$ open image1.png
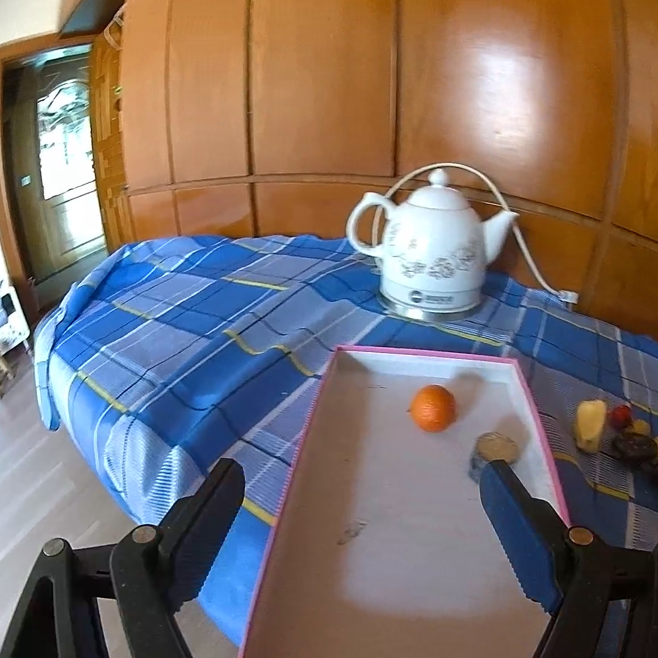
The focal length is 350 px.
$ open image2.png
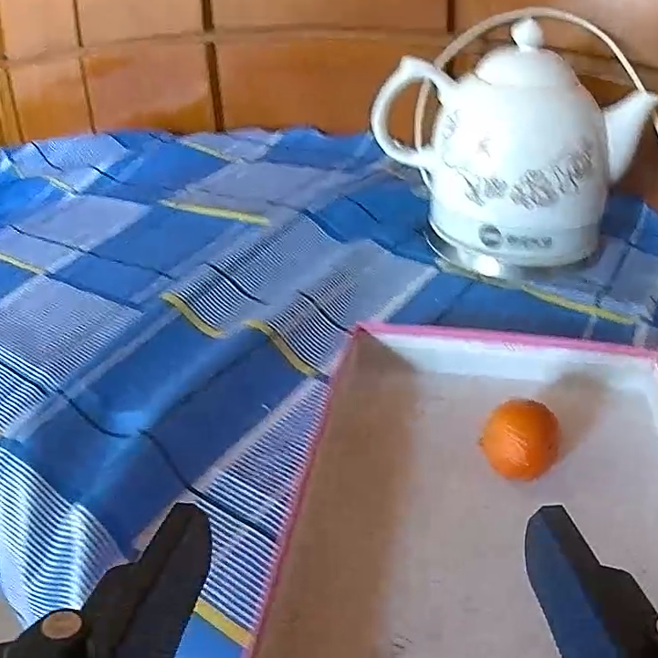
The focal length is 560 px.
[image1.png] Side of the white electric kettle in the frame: right.
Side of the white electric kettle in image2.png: right.
